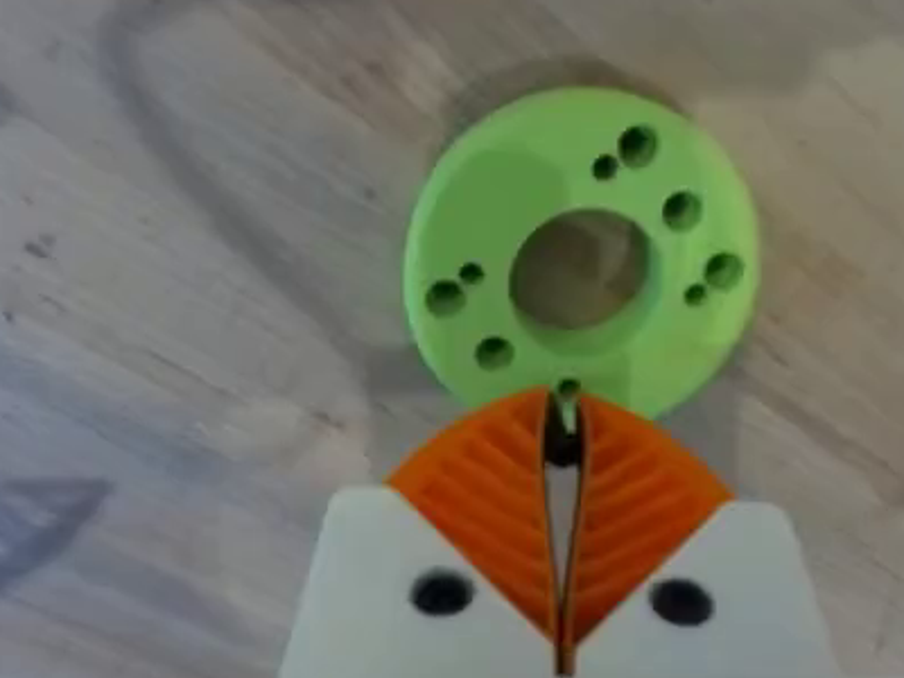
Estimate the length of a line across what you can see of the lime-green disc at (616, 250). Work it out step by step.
Physical size ≈ 8.4 cm
Endpoints: (408, 240), (756, 258)
Apparent size = √((756 - 408)² + (258 - 240)²) = 348 px
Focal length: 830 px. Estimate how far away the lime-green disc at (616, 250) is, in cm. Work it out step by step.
Distance from the camera = focal length · physical size / apparent size = 830 · 8.4 / 348 = 20.0 cm
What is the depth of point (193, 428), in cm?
22.7
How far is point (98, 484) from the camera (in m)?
0.232
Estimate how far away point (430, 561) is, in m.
0.144
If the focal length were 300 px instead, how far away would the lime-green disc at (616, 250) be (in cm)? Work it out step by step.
Distance from the camera = focal length · physical size / apparent size = 300 · 8.4 / 348 = 7.2 cm
